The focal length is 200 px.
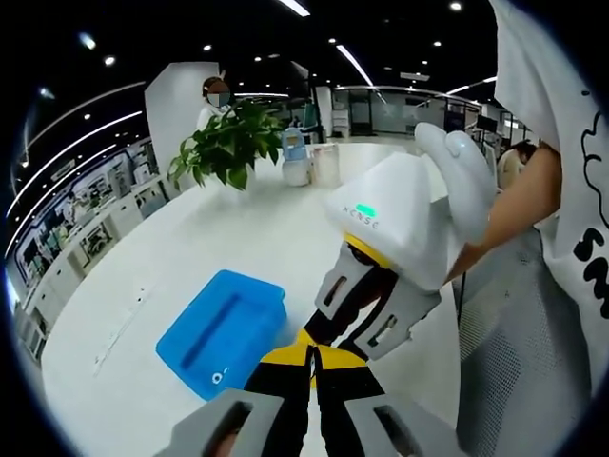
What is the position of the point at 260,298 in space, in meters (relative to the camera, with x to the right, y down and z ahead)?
(-0.077, 0.081, 0.282)

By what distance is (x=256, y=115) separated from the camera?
1.606 ft

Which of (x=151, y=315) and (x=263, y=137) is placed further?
(x=263, y=137)

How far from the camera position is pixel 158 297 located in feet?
1.04

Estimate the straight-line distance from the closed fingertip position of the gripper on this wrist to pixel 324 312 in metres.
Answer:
0.04

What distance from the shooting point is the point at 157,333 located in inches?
9.79

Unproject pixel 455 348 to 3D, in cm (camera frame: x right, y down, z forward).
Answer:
(18.7, 13.8, 18.6)

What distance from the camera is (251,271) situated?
1.166ft

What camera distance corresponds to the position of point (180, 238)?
0.50 meters

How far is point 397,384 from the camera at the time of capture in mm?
173

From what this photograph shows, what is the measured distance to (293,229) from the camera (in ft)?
1.48

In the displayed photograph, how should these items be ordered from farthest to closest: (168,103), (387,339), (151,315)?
(168,103), (151,315), (387,339)

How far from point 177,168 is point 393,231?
0.60m

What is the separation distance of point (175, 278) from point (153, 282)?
2.97 inches

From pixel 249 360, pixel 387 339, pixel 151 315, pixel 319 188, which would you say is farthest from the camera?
pixel 319 188

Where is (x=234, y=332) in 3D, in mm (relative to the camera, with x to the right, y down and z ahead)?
(-113, 128, 254)

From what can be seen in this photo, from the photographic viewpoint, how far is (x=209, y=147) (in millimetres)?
448

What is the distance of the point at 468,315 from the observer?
210 millimetres

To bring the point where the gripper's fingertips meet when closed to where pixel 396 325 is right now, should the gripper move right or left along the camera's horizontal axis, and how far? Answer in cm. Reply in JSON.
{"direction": "right", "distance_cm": 5.4}

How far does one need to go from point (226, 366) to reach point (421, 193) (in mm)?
278

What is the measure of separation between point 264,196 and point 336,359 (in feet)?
2.00

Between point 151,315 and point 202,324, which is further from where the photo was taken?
point 151,315

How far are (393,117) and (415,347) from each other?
5569mm

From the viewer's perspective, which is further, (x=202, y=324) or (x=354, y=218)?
(x=202, y=324)

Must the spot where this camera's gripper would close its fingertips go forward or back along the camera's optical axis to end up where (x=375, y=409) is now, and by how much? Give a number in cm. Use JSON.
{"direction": "back", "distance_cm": 7.0}

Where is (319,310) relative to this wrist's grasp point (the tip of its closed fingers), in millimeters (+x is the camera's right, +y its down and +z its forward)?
(2, -2, 47)

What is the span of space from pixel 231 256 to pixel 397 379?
0.37m
